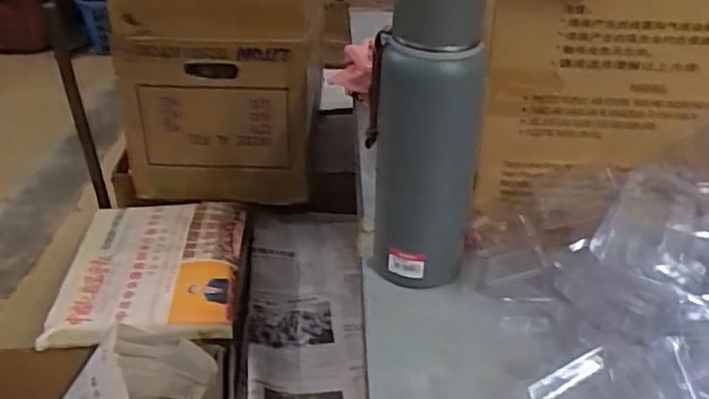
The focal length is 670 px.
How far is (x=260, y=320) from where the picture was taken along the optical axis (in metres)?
1.128

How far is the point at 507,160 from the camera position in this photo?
25.37 inches

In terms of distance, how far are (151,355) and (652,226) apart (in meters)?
0.736

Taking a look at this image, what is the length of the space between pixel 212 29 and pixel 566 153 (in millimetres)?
713

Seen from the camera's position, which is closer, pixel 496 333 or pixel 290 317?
pixel 496 333

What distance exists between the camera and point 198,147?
125.0cm

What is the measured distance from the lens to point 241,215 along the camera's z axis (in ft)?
4.214

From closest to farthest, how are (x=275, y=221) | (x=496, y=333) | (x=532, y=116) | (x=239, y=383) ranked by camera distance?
(x=496, y=333) → (x=532, y=116) → (x=239, y=383) → (x=275, y=221)

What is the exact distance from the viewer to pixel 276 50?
1138 millimetres

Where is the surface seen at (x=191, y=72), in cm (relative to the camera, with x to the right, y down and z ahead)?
(-28.6, -22.3, 117.5)

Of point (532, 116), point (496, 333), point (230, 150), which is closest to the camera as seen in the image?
point (496, 333)

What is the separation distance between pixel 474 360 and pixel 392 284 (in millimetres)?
117

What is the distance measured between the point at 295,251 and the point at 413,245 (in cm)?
70.6

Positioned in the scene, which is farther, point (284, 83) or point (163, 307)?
point (284, 83)

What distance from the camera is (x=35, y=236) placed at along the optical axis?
2165 mm

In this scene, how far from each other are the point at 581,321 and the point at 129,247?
0.847 m

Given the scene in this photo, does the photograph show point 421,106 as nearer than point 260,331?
Yes

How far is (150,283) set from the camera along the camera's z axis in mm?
1077

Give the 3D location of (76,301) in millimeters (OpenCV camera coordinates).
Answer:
(-428, 156, 1030)

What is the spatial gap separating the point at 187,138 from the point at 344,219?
360 mm

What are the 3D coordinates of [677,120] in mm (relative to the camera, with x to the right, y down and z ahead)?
(292, -71, 607)

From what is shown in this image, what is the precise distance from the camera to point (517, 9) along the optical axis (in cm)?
56.4

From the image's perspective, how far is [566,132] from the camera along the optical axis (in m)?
0.624
